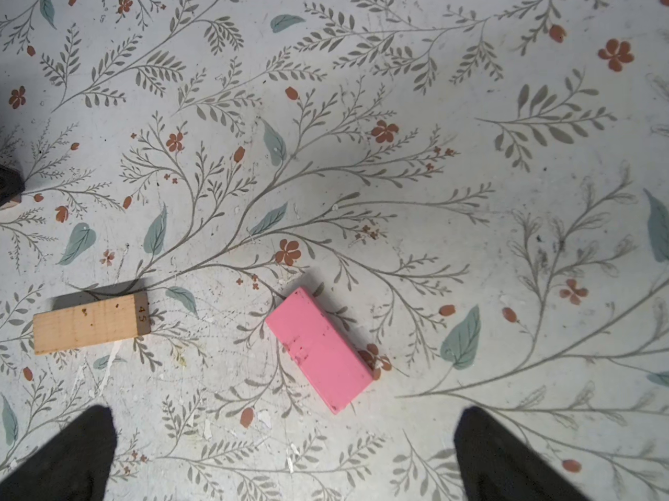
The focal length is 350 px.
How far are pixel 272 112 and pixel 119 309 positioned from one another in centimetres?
15.2

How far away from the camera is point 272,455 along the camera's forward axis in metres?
0.209

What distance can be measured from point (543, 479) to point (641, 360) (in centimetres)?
16.5

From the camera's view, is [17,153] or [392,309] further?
[17,153]

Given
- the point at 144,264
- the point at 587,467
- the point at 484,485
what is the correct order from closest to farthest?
the point at 484,485
the point at 587,467
the point at 144,264

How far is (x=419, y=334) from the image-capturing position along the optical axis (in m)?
0.208

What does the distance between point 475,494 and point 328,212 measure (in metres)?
0.147

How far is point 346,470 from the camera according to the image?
206 millimetres

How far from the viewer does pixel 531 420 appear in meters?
0.202

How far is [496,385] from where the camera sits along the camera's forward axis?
20.4cm

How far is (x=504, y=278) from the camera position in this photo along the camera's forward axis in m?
0.207

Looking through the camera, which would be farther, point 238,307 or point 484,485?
point 238,307

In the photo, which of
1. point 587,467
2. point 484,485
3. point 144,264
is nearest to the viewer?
point 484,485

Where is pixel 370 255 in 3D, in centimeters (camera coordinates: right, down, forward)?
(1.9, 0.2, 21.3)

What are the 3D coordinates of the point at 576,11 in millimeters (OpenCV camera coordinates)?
(136, -128, 214)

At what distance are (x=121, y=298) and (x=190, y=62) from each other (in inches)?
6.15

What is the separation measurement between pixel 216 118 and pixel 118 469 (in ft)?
0.720

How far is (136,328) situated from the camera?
20.3 centimetres

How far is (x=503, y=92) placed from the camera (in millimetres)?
213

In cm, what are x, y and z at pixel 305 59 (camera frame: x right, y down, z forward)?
(-2.0, -11.7, 22.2)

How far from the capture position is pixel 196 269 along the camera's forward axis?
0.218 m

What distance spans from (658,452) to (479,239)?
12.1 cm
